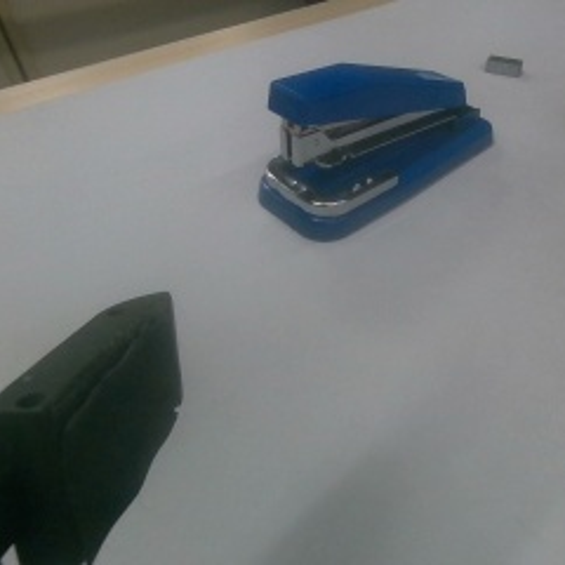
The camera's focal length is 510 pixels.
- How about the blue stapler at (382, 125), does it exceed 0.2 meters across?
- no
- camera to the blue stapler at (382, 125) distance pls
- 25 centimeters
